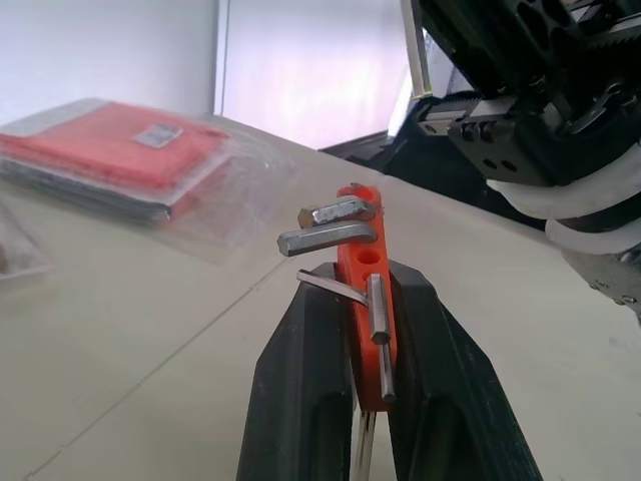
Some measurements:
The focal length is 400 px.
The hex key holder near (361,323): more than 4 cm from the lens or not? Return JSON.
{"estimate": true}

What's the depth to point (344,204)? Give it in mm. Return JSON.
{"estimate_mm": 78}

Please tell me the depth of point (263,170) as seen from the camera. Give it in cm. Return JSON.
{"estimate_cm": 55}

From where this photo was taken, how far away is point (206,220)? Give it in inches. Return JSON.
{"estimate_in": 18}

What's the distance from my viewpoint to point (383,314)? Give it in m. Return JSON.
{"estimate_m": 0.07}

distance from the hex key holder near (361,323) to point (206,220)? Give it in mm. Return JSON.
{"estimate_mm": 411}

